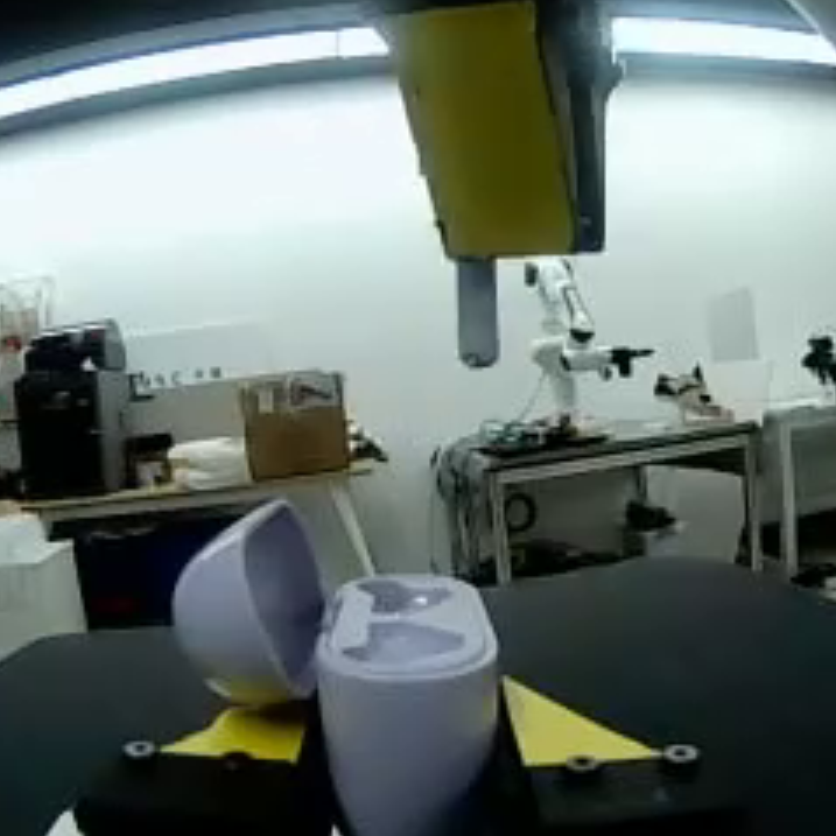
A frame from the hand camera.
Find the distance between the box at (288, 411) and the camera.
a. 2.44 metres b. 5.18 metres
a
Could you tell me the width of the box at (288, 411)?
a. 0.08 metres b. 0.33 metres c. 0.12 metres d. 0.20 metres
b
